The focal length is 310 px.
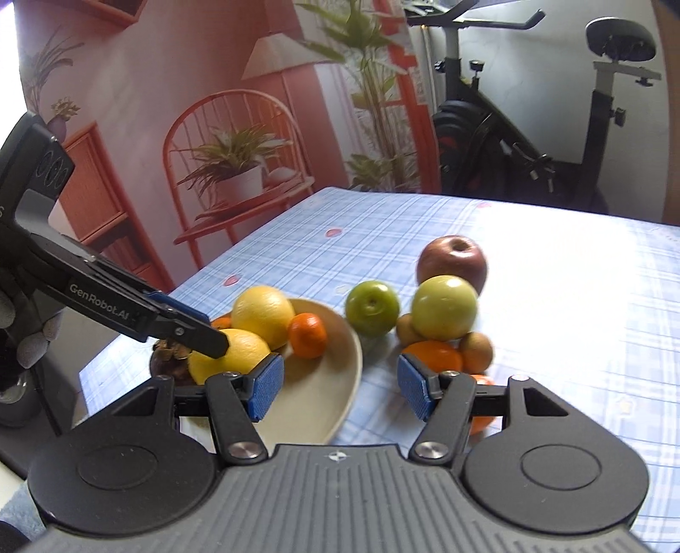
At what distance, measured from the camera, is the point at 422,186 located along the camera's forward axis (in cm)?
114.1

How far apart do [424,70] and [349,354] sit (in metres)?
1.43

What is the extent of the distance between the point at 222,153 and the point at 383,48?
63.8 cm

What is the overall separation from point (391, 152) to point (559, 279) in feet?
2.94

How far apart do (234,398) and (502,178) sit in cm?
118.5

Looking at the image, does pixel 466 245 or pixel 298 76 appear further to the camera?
pixel 298 76

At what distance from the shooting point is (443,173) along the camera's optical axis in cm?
121.3

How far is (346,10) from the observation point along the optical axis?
752mm

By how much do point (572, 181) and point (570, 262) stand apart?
0.71 metres

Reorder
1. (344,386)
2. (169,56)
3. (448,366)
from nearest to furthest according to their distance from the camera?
(448,366) < (344,386) < (169,56)

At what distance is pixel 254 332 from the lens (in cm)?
25.3

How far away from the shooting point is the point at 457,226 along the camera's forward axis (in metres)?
0.39

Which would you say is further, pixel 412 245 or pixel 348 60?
pixel 348 60

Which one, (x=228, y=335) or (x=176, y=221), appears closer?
(x=228, y=335)

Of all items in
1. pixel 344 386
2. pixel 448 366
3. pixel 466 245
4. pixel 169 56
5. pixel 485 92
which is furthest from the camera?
pixel 485 92

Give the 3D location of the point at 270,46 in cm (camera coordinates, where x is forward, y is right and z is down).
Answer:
(72.8, -19.1, -67.7)

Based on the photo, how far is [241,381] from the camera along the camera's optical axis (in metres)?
0.10

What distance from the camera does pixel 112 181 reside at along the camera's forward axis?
2.284 ft

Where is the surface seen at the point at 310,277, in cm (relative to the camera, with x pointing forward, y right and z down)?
(38.1, -3.1, -0.2)

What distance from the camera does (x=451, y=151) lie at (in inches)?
44.47

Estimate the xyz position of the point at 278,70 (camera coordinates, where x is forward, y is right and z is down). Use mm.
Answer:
(773, -169, -609)

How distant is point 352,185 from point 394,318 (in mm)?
859

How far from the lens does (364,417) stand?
20.8 centimetres
